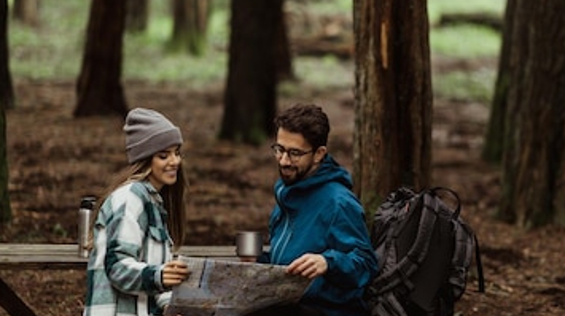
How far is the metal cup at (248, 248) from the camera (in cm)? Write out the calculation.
Edge pixels: (249, 230), (249, 262)
Physical size ≈ 12.5 cm
Size in pixels = 262 − 230 = 32 px
Focal length ≈ 1560 px
Distance = focal length × physical size / size in pixels = 1560 × 12.5 / 32 = 609.4 cm
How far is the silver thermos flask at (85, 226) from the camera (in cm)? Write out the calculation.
Edge pixels: (88, 196), (81, 256)
Physical size ≈ 25.3 cm
Size in pixels = √((88 − 81)² + (256 − 196)²) = 60 px
Distance = focal length × physical size / size in pixels = 1560 × 25.3 / 60 = 657.8 cm
